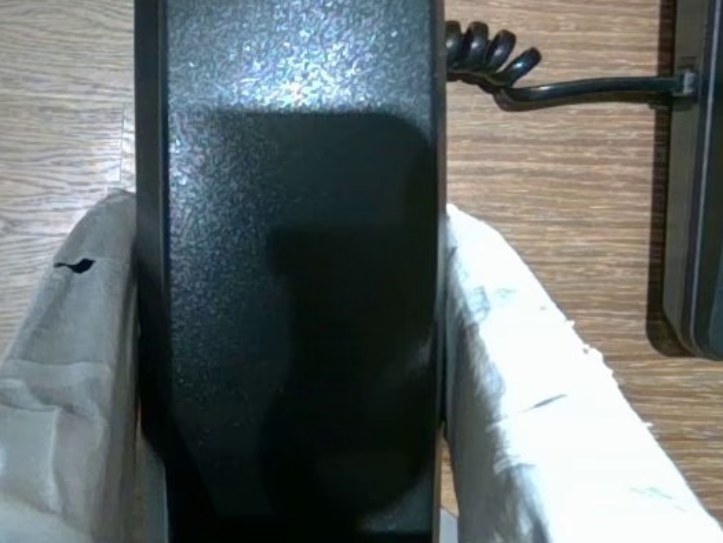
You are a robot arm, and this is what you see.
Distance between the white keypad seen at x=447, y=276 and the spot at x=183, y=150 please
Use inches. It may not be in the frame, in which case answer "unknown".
unknown
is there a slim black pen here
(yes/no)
No.
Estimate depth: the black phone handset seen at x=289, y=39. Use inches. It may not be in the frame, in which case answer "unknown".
Its depth is about 3.5 inches.
